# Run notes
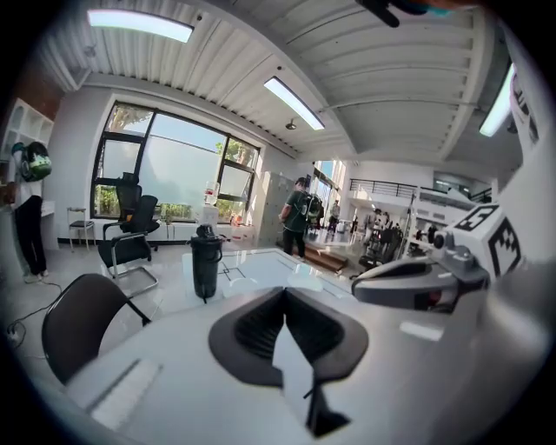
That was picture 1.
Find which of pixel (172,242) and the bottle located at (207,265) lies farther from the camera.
pixel (172,242)
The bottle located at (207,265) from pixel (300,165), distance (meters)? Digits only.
4.42
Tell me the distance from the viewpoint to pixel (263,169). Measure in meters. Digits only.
3.23
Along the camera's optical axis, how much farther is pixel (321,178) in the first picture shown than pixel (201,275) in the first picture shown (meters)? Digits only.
4.55
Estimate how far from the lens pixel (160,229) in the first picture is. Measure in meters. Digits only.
1.86
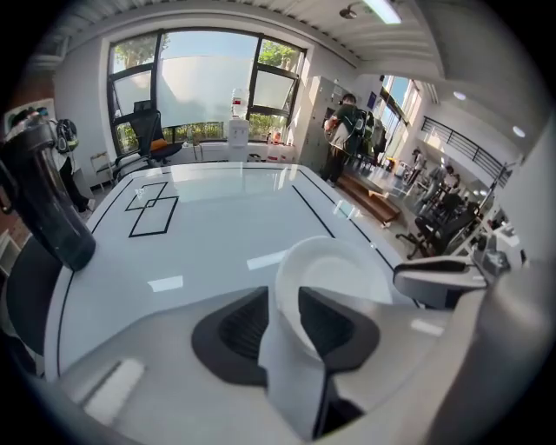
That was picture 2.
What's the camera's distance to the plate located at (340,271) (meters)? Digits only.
0.15
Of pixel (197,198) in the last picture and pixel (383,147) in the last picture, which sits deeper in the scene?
pixel (383,147) in the last picture
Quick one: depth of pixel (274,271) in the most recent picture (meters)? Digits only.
0.15
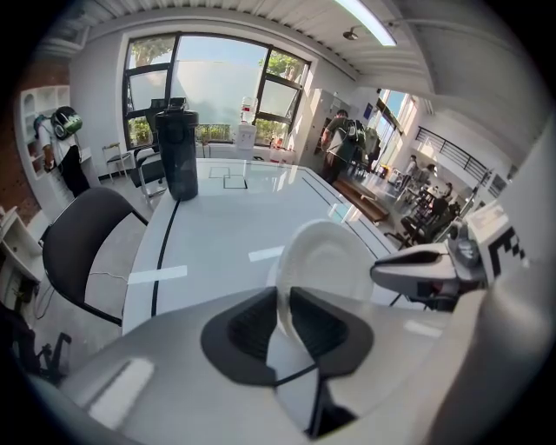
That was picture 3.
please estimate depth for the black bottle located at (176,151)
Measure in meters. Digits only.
0.19
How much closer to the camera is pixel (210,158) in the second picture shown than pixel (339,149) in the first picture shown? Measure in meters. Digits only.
0.91
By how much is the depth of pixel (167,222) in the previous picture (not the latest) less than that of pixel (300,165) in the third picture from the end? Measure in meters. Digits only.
4.00
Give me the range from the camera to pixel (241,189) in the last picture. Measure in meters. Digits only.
0.35
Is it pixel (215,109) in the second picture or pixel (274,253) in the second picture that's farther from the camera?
pixel (215,109) in the second picture
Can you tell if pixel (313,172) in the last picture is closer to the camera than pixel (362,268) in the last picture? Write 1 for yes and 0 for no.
0
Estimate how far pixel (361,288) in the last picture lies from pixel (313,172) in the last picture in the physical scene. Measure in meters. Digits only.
0.61
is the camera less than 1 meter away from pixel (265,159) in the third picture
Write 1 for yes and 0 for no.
0
